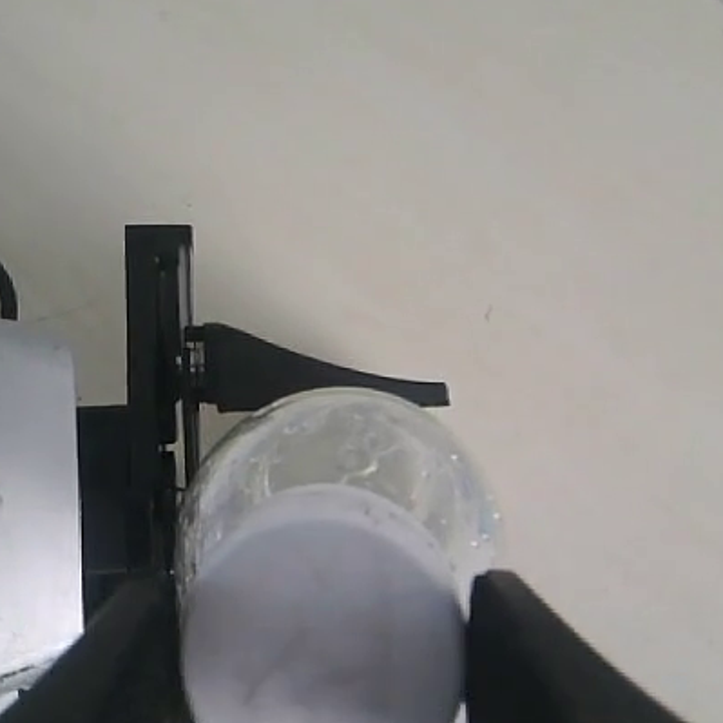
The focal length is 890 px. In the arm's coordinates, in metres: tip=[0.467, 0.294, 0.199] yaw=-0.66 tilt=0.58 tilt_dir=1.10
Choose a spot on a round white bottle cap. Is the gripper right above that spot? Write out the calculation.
Round white bottle cap: pixel (323, 618)
Spot straight below the gripper: (322, 641)
Error right in the image ≈ 0.001 m
Error up in the image ≈ 0.003 m
Image right, in the arm's axes = (cos(yaw), sin(yaw)) = (cos(-0.66), sin(-0.66)) = (0.790, -0.613)
Image up, in the arm's axes = (-sin(yaw), cos(yaw)) = (0.613, 0.790)
Move = error right × image right + error up × image up = 0.001 × (0.790, -0.613) + 0.003 × (0.613, 0.790) = (0.003, 0.002) m
New position = tip + move = (0.467, 0.294) + (0.003, 0.002) = (0.470, 0.296) m
Distance to move = √(0.003² + 0.002²) = 0.004 m
Lined up (within 0.02 m)? 0.004 < 0.02, so yes
